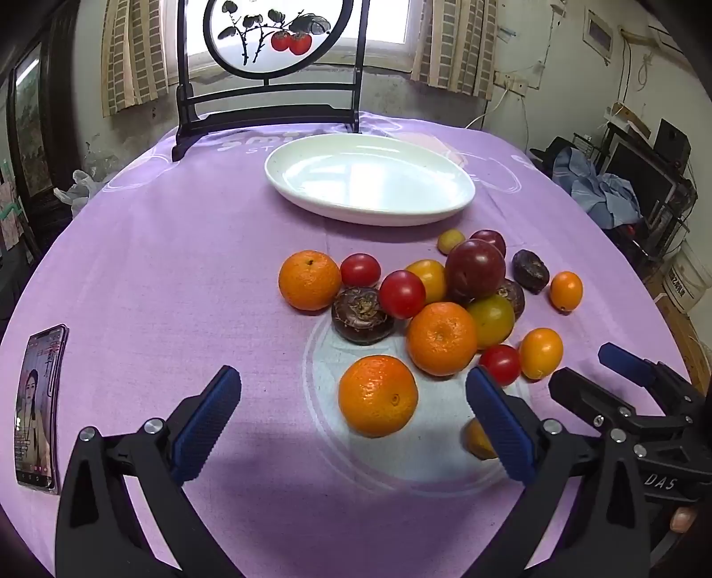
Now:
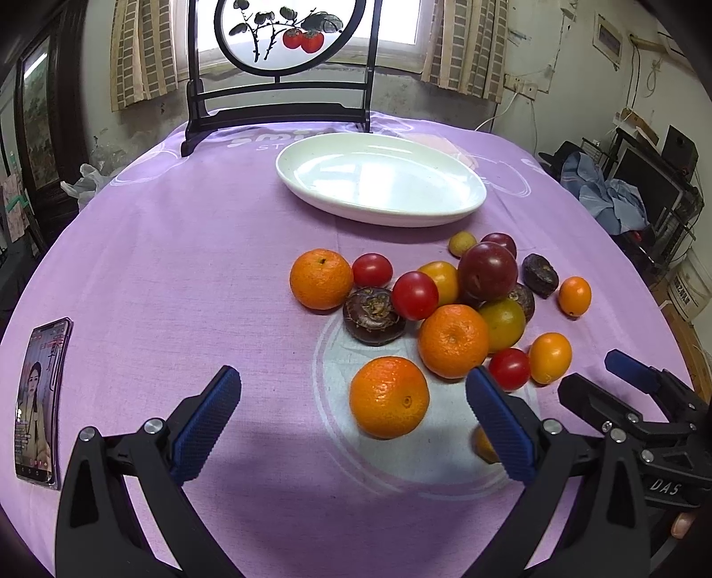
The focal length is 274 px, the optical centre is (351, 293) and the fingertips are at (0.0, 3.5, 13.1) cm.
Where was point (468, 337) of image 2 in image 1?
[455, 334]
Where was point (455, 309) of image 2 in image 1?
[442, 306]
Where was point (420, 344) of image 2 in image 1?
[409, 342]
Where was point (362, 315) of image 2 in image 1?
[349, 315]
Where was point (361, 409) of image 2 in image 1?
[349, 408]
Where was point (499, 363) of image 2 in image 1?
[488, 359]
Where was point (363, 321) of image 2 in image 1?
[351, 321]
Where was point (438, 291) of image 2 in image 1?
[425, 289]
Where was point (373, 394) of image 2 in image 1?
[361, 392]
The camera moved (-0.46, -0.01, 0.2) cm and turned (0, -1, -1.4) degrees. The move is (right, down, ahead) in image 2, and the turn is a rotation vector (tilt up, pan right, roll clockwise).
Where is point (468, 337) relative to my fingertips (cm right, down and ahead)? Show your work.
In image 1: (455, 334)
Lens distortion: small
Corrected for the turn = (455, 334) rotated by (0, 1, 1.4) degrees = (459, 337)
Shift in x = 459 - 468 = -9 px, too small to triangulate
Estimated depth: about 14.6 cm
Right of the camera: about 6.7 cm
Down from the camera: about 2.5 cm
Offset = (right, down, depth) - fingertips = (6.7, 2.5, 14.6) - (0.0, 3.5, 13.1) = (6.7, -1.0, 1.5) cm
Between the fingers? no
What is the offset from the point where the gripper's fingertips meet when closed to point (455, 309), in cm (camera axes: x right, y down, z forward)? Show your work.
In image 1: (442, 306)
Lens distortion: small
Corrected for the turn = (442, 306) rotated by (0, 1, 1.4) degrees = (447, 308)
Shift in x = 447 - 455 = -8 px, too small to triangulate
Estimated depth: about 15.6 cm
Right of the camera: about 6.2 cm
Down from the camera: about 1.0 cm
Offset = (right, down, depth) - fingertips = (6.2, 1.0, 15.6) - (0.0, 3.5, 13.1) = (6.2, -2.5, 2.5) cm
Between the fingers? no
